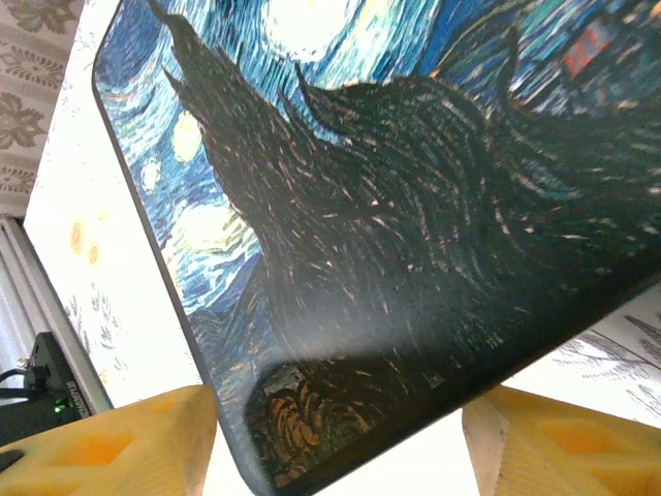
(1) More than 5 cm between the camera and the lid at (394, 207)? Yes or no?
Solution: yes
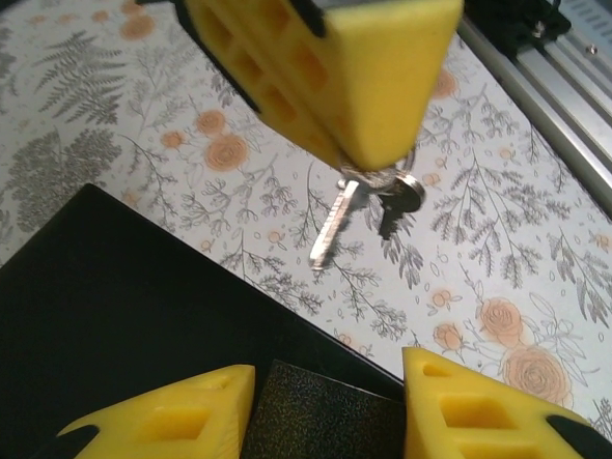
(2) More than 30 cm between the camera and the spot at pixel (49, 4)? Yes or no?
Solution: yes
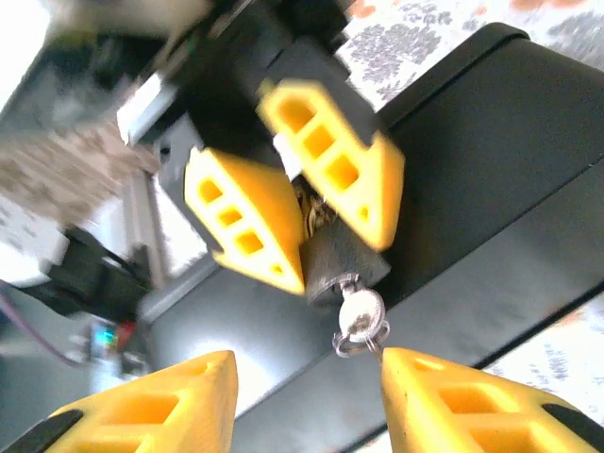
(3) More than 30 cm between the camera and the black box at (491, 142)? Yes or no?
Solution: no
